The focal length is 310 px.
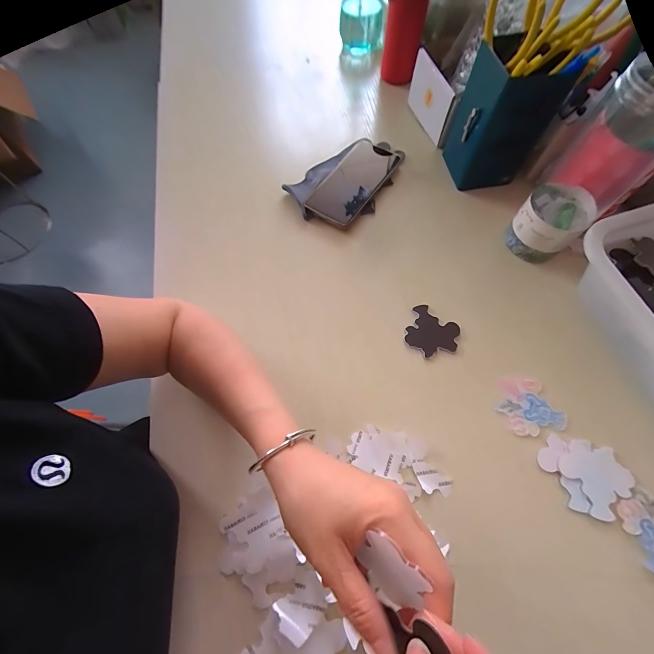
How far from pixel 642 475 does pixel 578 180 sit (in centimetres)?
34.6

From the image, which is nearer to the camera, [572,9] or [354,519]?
[354,519]

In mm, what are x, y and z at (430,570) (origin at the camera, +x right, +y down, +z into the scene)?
(54, 128, 160)

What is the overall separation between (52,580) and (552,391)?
1.458ft

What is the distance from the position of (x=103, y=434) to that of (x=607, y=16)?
64.7 cm

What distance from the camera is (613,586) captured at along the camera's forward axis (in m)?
0.274

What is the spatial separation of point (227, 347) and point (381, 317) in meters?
0.192

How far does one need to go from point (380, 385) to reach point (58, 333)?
0.956 ft

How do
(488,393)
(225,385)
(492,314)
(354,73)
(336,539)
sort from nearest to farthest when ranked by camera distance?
(336,539)
(225,385)
(488,393)
(492,314)
(354,73)

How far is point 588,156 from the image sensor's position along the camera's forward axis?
1.204 feet

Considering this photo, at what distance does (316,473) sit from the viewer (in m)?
0.200

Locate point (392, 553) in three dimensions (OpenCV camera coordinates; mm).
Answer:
(35, 122, 164)

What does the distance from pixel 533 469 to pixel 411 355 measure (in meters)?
0.165

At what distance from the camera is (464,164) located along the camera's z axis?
1.473ft

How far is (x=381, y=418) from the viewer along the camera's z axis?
0.336 meters

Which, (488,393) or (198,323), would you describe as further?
(488,393)

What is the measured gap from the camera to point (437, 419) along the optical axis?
0.335 meters

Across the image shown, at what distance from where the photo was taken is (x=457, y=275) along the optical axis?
406 millimetres

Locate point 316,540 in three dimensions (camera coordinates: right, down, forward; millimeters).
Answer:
(-6, 124, 177)

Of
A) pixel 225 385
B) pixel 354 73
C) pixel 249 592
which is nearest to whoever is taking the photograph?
pixel 225 385

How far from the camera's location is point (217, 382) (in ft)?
0.826

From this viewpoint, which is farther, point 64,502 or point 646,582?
point 646,582

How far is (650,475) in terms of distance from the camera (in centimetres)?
30.6
